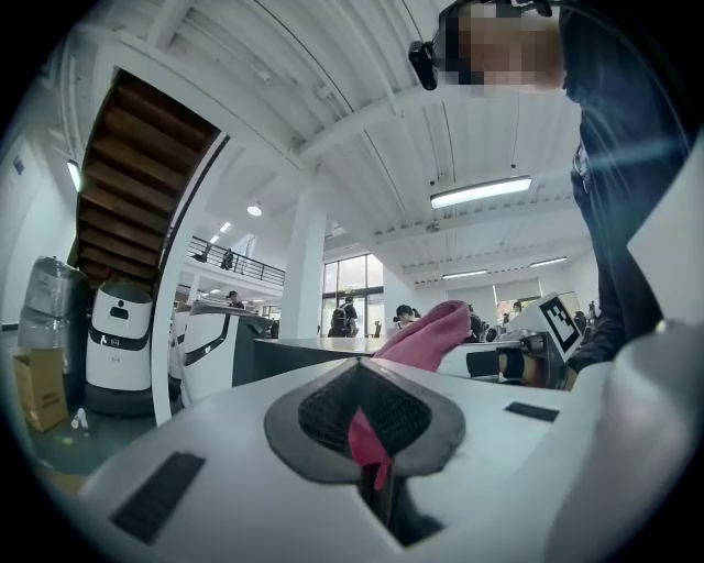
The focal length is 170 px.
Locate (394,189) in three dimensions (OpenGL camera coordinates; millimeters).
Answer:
(478, 1093, -1920)

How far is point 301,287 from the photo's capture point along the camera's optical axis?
1.23 meters

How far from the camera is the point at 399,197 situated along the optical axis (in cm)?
205.8

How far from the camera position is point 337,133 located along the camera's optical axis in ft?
3.61

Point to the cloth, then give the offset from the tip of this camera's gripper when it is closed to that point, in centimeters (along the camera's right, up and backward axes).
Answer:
(424, 334), offset (4.9, 0.4, -2.0)

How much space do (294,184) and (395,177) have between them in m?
1.14

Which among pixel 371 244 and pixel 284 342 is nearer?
pixel 284 342

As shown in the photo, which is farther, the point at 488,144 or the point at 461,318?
the point at 488,144

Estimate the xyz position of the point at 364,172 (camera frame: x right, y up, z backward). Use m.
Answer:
(0.096, 1.189, -1.705)

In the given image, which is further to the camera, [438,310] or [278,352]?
[278,352]

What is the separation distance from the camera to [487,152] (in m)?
1.21

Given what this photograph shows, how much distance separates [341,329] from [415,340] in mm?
2506

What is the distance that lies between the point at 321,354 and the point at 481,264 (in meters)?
4.59

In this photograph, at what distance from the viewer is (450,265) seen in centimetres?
393.1

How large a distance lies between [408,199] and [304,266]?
1.69 meters

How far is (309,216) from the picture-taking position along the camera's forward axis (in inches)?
56.14

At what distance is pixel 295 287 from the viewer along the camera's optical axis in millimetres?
1264

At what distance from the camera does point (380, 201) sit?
2165 millimetres
